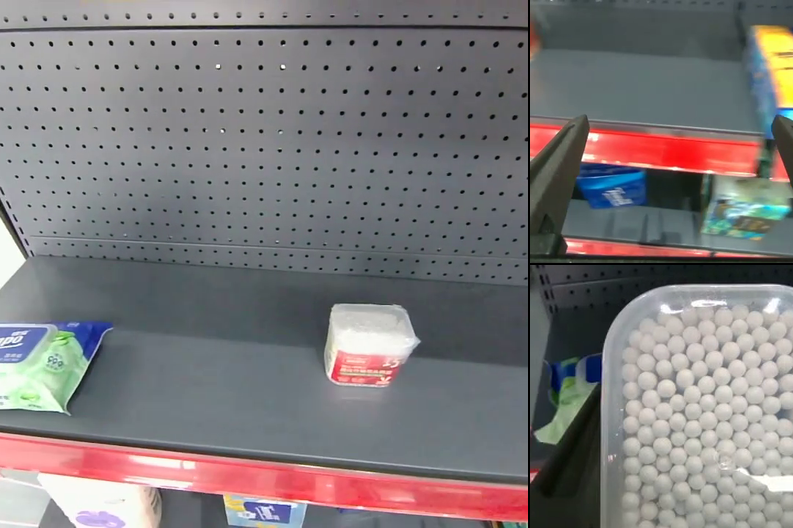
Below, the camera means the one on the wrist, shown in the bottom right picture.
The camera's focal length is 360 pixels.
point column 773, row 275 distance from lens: 56.9 centimeters.
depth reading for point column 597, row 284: 55.4 centimeters.
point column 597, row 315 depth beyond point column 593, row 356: 16.5 centimeters.
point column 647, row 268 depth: 54.6 centimeters.
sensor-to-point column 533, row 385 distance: 177.1 centimeters.
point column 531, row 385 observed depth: 177.1 centimeters.
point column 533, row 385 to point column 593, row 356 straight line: 147.6 centimeters.
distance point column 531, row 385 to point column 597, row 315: 132.0 centimeters.
